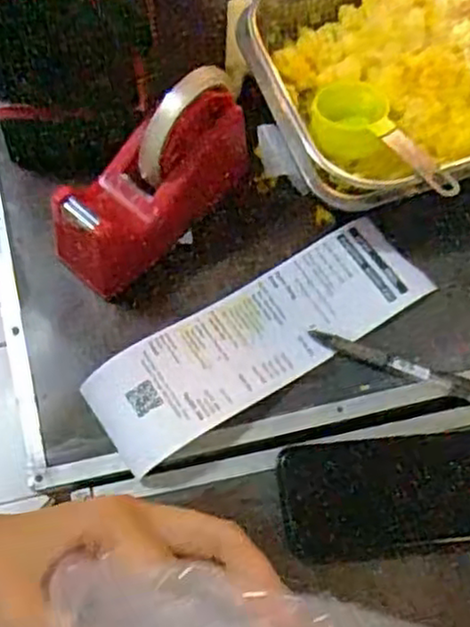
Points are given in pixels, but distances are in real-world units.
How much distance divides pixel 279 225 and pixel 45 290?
0.190 meters

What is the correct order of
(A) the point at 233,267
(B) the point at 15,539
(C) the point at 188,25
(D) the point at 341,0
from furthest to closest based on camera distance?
1. (C) the point at 188,25
2. (D) the point at 341,0
3. (A) the point at 233,267
4. (B) the point at 15,539

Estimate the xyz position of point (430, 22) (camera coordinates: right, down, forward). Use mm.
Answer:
(146, -219, 565)

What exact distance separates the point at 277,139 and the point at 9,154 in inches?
8.58

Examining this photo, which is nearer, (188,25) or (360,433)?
(360,433)

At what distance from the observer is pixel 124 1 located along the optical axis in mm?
467

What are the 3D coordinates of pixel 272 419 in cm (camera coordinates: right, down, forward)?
(2.6, 7.5, 50.4)

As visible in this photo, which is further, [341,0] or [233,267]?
[341,0]

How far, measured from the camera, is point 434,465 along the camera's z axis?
1.633ft

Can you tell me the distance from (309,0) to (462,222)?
0.733ft

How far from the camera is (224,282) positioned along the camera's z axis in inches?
21.50

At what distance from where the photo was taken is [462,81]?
55.3 centimetres

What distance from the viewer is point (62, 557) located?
0.255 meters

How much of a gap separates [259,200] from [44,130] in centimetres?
18.1

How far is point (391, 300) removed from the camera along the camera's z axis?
1.782ft

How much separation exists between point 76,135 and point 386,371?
1.000 feet

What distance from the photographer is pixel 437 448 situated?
1.641 feet

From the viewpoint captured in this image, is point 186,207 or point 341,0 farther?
point 341,0

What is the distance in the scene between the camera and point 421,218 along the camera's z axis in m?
0.569

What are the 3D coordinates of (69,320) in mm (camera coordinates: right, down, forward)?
(-126, 5, 533)

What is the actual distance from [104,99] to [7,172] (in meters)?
0.107

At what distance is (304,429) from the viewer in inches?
19.92

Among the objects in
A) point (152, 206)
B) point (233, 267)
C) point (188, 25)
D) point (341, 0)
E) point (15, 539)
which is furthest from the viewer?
point (188, 25)
